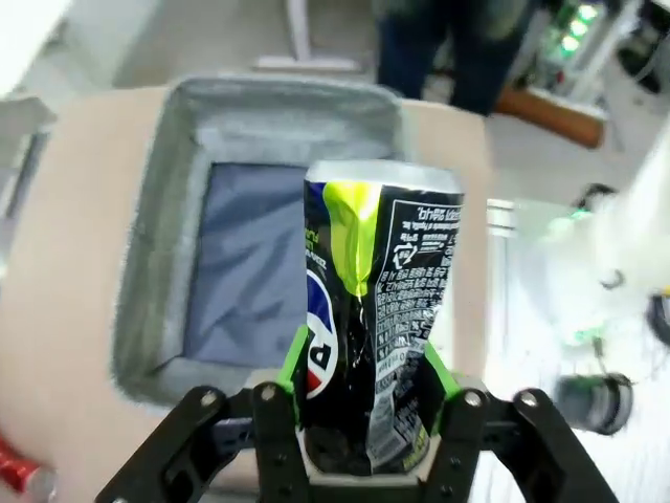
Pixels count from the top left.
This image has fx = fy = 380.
The z-distance from the camera to the dark can @ <382, 241> is 4 inches.
In camera coordinates, the grey woven basket @ <158, 263> has a depth of 12 inches.
Depth comparison of pixel <87, 393> and pixel <522, 316>: the farther is pixel <522, 316>.
The image puts pixel <271, 114> at a depth of 14 inches.
